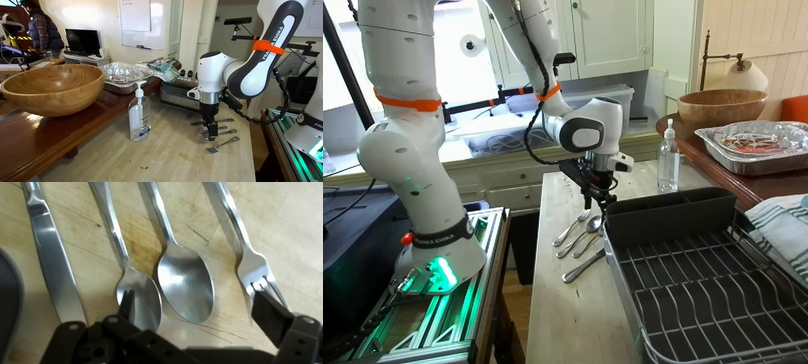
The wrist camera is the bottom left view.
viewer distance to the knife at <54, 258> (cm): 17
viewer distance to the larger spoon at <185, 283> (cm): 18
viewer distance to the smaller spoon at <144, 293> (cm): 18
